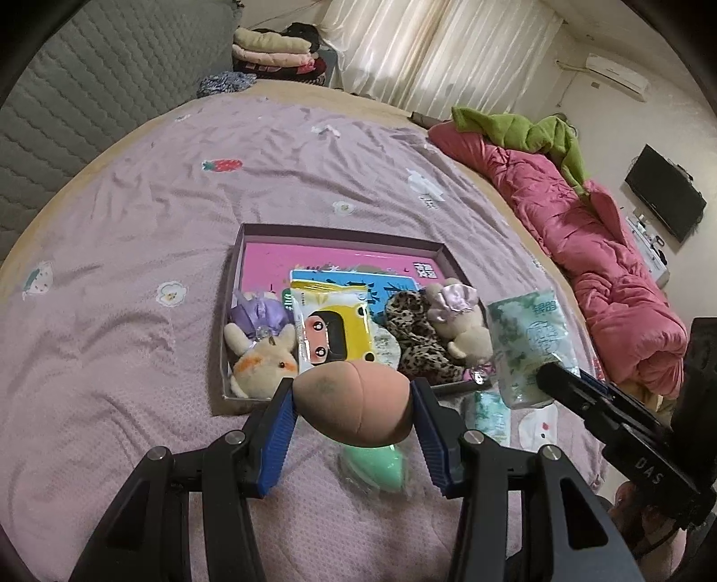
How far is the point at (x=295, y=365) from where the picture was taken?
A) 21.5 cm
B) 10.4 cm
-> A
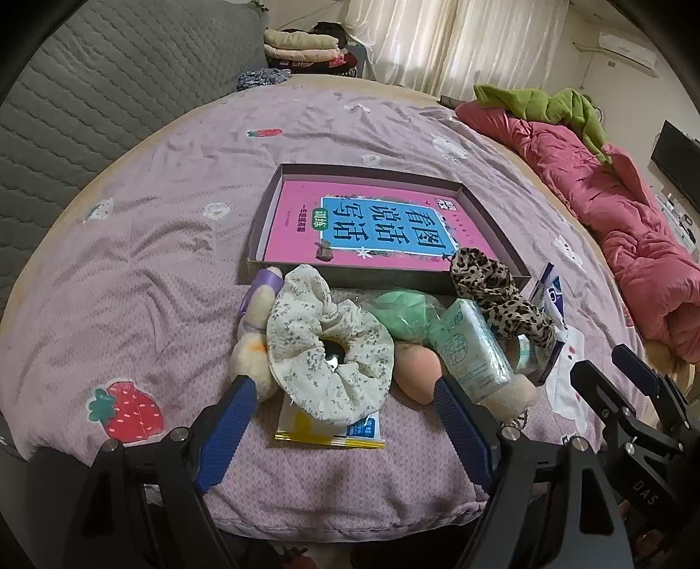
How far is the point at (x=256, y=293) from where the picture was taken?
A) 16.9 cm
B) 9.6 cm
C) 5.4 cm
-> A
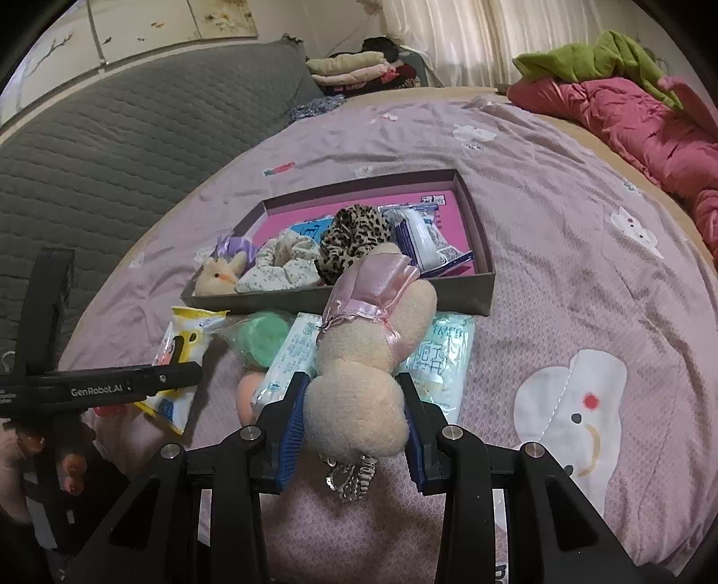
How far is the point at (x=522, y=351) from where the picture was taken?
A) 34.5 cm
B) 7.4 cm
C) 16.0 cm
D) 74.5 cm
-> C
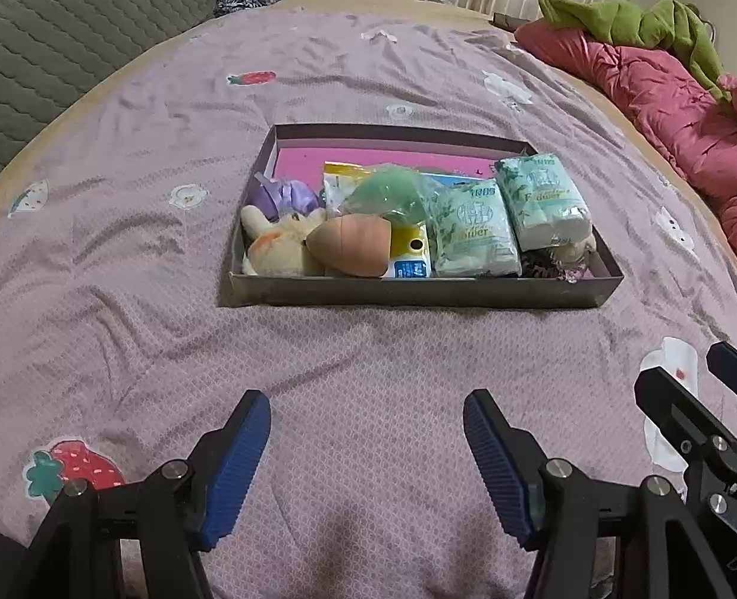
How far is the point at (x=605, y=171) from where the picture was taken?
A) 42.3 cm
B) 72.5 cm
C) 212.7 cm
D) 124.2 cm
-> A
